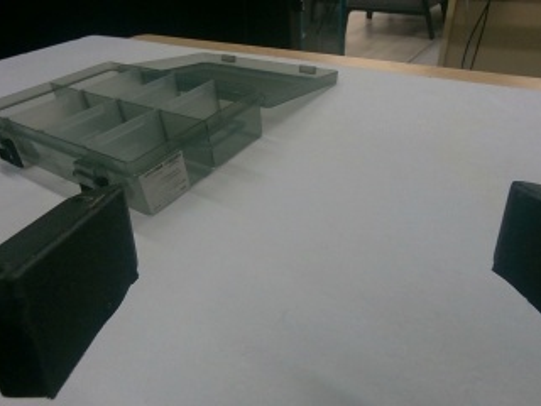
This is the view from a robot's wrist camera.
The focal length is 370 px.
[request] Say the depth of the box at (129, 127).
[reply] ~26.0 cm
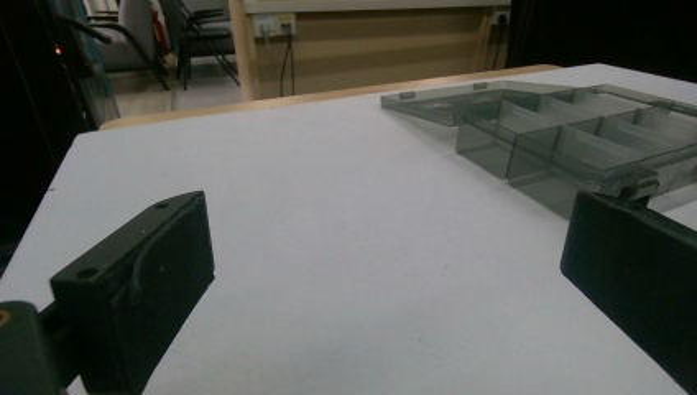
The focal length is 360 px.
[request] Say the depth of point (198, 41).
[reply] ~283.7 cm
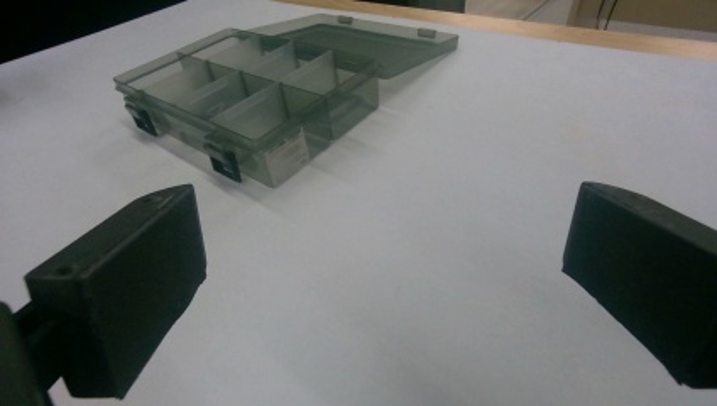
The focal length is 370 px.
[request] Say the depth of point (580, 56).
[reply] ~34.2 cm
